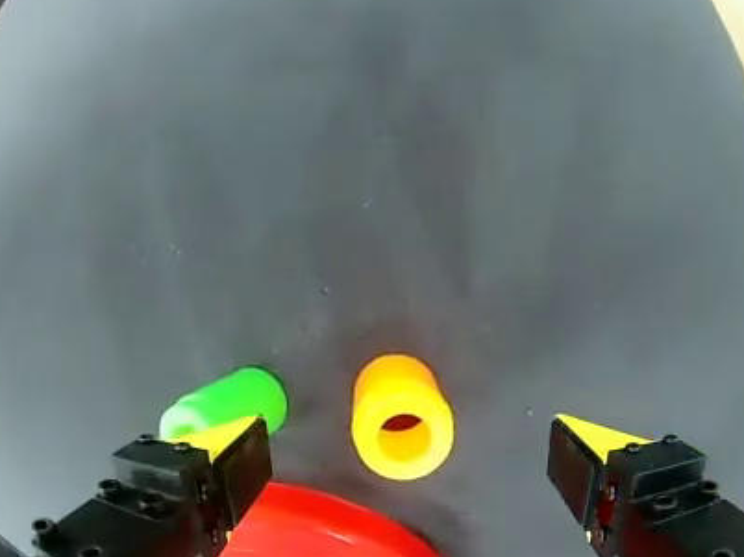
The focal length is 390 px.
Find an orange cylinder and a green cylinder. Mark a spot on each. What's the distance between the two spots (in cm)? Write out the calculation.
Orange cylinder: pixel (402, 419), depth ≈ 10.7 cm
Green cylinder: pixel (250, 391), depth ≈ 12.5 cm
Gap in the image plane ≈ 5.5 cm
Depth gap = 12.5 − 10.7 = 1.8 cm
Total distance = √(gap in the image plane² + depth gap²) = √(5.5² + 1.8²) = 5.8 cm
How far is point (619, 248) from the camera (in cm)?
16.1
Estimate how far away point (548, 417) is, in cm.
15.3
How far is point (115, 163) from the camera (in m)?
0.14
